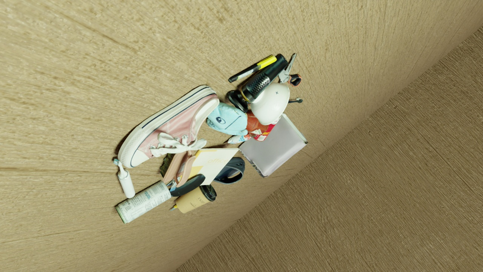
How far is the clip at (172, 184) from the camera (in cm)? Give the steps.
Opposite edges: (168, 189), (176, 182)
Real span across the line of sight ≈ 3.2 cm
Apparent span = √((176 − 168)² + (189 − 182)²) = 11 px
Focal length ≈ 350 px
Distance = focal length × real span ÷ apparent span = 350 × 3.2 ÷ 11 = 101.8 cm
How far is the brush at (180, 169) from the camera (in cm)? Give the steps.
Opposite edges: (178, 153), (178, 187)
Real span across the line of sight ≈ 8.7 cm
Apparent span = 187 − 153 = 34 px
Distance = focal length × real span ÷ apparent span = 350 × 8.7 ÷ 34 = 89.6 cm
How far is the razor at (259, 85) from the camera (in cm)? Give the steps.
Opposite edges: (280, 53), (234, 106)
Real span across the line of sight ≈ 16.4 cm
Apparent span = √((280 − 234)² + (106 − 53)²) = 70 px
Distance = focal length × real span ÷ apparent span = 350 × 16.4 ÷ 70 = 82.0 cm
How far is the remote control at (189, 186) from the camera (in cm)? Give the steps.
Opposite edges: (171, 196), (204, 176)
Real span across the line of sight ≈ 12.5 cm
Apparent span = √((204 − 171)² + (196 − 176)²) = 39 px
Distance = focal length × real span ÷ apparent span = 350 × 12.5 ÷ 39 = 112.2 cm
